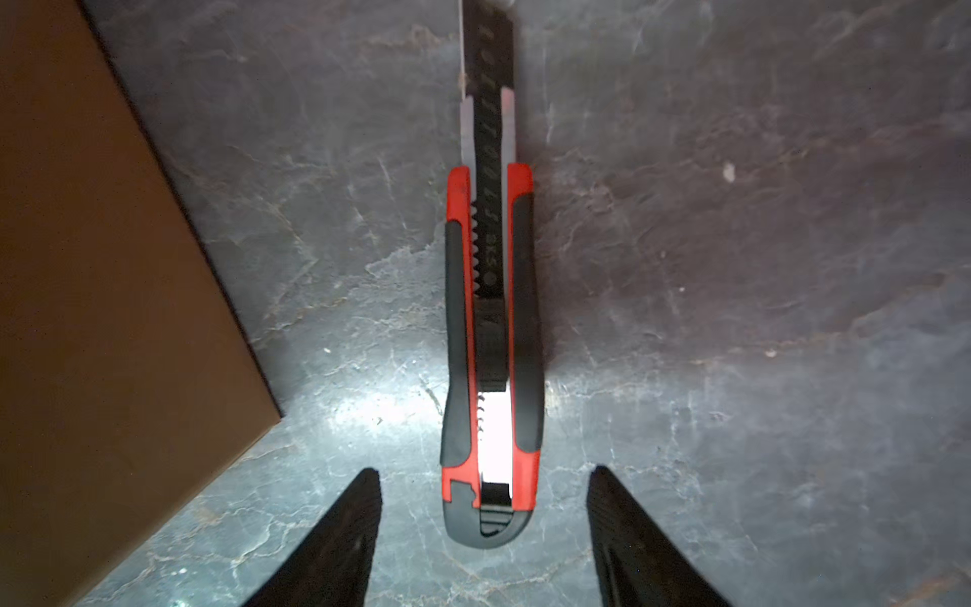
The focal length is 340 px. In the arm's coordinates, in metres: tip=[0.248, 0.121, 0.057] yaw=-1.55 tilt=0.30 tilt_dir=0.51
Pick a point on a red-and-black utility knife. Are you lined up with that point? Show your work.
Red-and-black utility knife: at (493, 407)
Spot straight below the gripper: (489, 417)
Error right in the picture ~ 0.002 m
Error up in the picture ~ 0.004 m
Picture right, in the arm's axes = (cos(yaw), sin(yaw)) = (cos(-1.55), sin(-1.55)) = (0.021, -1.000)
Picture up, in the arm's axes = (-sin(yaw), cos(yaw)) = (1.000, 0.021)
Move = error right * picture right + error up * picture up = 0.002 * (0.021, -1.000) + 0.004 * (1.000, 0.021) = (0.004, -0.002) m
Goal = tip + move = (0.248, 0.121) + (0.004, -0.002) = (0.252, 0.119) m
Length of the move = sqrt(0.004**2 + (-0.002)**2) = 0.004 m
Lined up (within 0.02 m)? 0.004 < 0.02, so yes
